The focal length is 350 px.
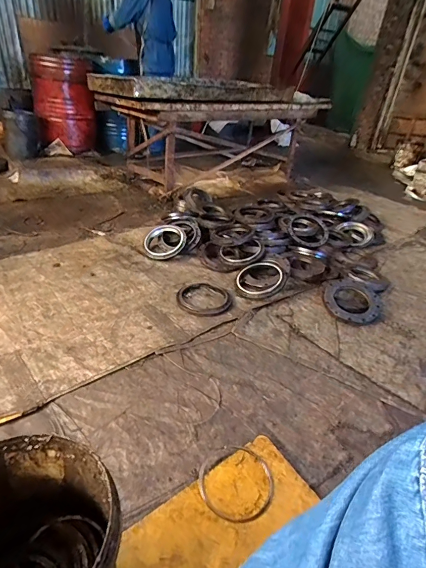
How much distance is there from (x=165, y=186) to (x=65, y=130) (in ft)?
3.289

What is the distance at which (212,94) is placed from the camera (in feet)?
5.791

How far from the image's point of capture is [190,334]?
122.9cm

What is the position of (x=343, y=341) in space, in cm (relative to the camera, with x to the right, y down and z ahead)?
(46.9, 21.1, 128.0)

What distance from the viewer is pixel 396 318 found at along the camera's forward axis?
1.406 metres

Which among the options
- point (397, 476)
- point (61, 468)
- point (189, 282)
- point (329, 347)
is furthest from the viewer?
point (189, 282)

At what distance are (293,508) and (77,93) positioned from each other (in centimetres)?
260.9

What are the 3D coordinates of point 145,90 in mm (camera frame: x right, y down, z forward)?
(-328, -936, 1745)

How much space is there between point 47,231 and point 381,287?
155.3 cm

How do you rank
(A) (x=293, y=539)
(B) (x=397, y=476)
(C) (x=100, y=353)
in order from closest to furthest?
1. (B) (x=397, y=476)
2. (A) (x=293, y=539)
3. (C) (x=100, y=353)

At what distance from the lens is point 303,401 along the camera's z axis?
1.069 meters

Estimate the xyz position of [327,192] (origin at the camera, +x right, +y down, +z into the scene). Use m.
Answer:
(0.603, -0.480, 1.898)

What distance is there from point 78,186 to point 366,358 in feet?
5.926

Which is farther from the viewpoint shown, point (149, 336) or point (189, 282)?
point (189, 282)

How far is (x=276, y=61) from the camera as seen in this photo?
7.798 feet

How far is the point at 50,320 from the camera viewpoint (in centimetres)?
123.4

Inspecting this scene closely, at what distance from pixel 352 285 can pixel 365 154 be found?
3.970 feet

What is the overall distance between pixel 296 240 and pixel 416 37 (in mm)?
998

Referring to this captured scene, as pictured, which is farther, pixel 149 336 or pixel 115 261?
pixel 115 261

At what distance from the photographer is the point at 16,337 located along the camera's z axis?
1.148 metres

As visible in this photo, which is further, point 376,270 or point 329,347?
point 376,270

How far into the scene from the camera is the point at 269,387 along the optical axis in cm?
109.3

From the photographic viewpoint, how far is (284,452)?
3.050 feet
